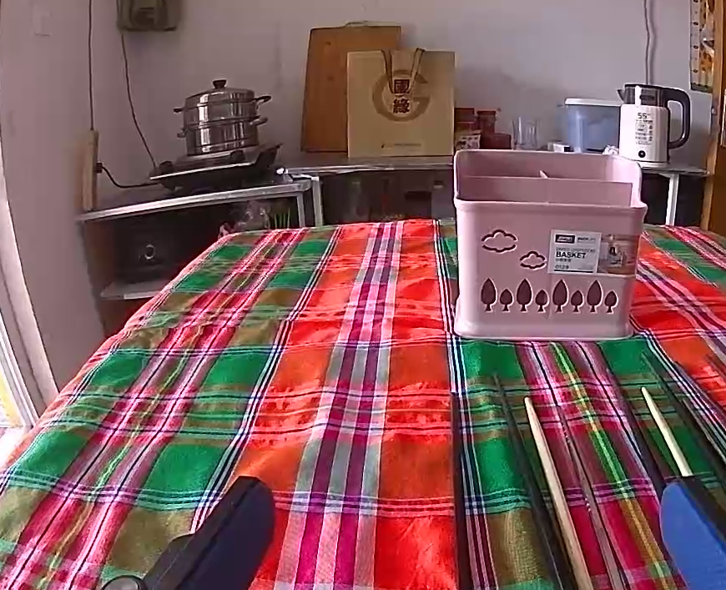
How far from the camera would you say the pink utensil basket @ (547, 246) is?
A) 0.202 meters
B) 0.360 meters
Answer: B)
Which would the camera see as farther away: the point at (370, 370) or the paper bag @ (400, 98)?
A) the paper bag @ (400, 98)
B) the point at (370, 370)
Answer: A)
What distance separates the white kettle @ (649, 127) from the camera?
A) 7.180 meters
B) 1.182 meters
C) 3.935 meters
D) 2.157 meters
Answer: B)
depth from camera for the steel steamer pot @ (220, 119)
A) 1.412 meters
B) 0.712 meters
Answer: A)
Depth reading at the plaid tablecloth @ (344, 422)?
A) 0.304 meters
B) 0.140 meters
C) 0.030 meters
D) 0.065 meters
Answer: A)
